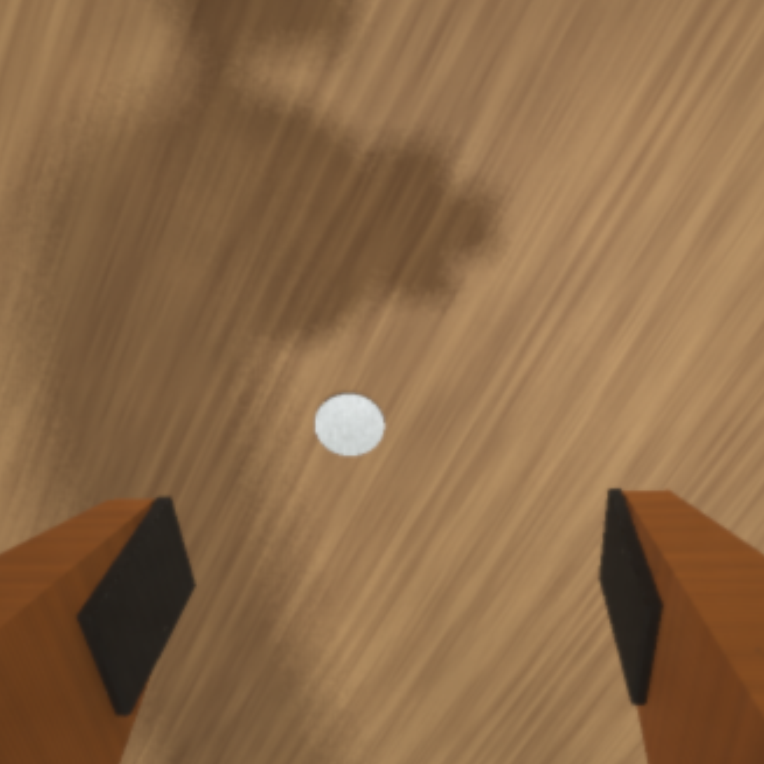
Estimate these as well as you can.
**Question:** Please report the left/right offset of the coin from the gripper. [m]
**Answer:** left by 0.032

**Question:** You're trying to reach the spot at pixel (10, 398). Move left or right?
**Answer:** left

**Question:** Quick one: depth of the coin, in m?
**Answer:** 0.225

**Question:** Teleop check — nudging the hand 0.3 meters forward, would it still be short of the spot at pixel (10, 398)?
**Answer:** Nope.

